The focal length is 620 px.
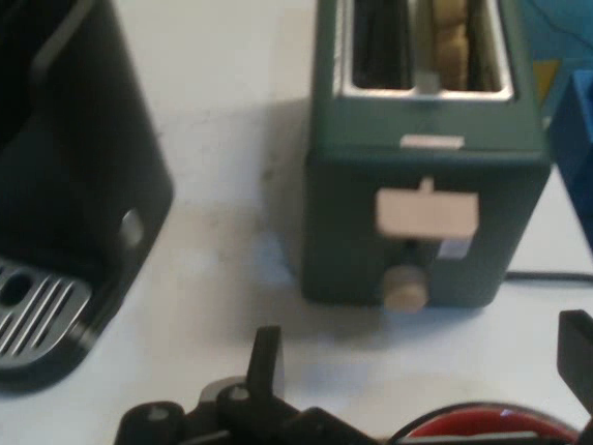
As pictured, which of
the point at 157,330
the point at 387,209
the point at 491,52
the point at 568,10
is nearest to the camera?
the point at 387,209

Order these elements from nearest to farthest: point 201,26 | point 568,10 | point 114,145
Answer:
point 114,145 < point 201,26 < point 568,10

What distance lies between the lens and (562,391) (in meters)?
0.400

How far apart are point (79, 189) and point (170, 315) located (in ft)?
0.374

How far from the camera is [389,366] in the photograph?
41.0 centimetres

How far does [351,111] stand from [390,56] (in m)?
0.127

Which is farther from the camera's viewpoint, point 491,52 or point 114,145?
point 114,145

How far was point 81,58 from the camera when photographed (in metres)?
0.339

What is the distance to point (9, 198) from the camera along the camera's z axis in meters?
0.394

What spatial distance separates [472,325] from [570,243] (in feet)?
0.356

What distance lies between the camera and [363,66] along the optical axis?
47.1cm

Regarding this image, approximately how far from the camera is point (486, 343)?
421 mm

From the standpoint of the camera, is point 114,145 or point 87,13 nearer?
point 87,13

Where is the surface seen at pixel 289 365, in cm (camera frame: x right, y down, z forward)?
(-0.5, 9.4, 41.0)

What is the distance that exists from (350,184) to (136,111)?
0.165 m

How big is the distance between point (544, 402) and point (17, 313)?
340mm

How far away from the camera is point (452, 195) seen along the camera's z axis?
12.53 inches

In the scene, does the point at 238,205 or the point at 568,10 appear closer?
the point at 238,205

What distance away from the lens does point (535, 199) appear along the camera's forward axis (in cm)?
33.0

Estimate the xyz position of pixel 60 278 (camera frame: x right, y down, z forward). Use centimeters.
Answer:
(-15.7, 3.8, 42.0)

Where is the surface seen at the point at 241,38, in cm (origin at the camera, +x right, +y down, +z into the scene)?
(-5.4, -18.0, 61.8)

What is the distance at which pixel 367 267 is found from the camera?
1.282 feet

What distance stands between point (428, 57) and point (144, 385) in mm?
266
